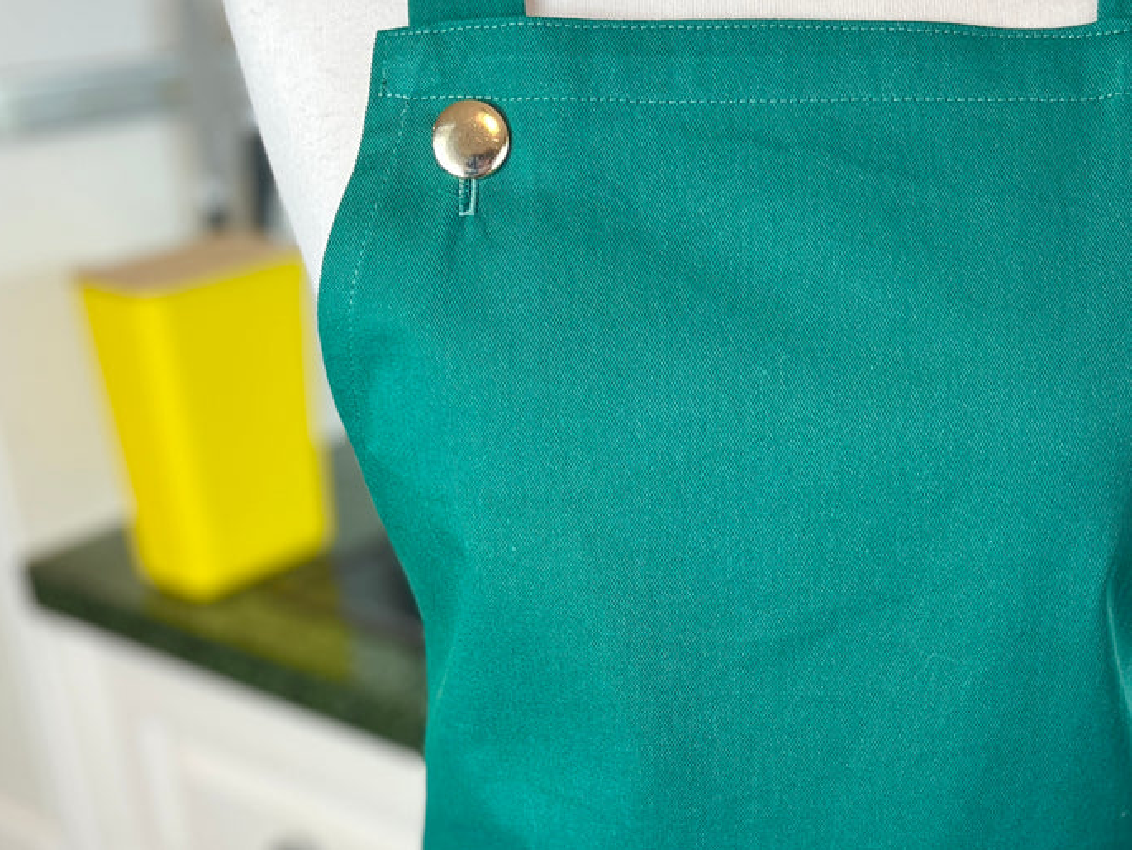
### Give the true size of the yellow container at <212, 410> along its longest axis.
0.22 m

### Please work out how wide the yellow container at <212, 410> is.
0.12 m

